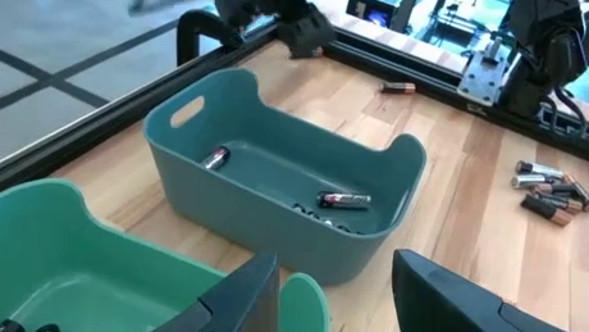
**Question:** How far away along the pointing direction is the battery seen at x=329, y=200 from the gripper fingertips?
**Answer:** Approx. 26.0 cm

**Question:** How far ahead, along the approach direction, is the lighter teal bin seen at x=292, y=160 from the gripper fingers?
**Answer:** Approx. 30.8 cm

**Question:** Should the end effector go left or right so it's aligned with the lighter teal bin seen at x=292, y=160?
**Answer:** Left

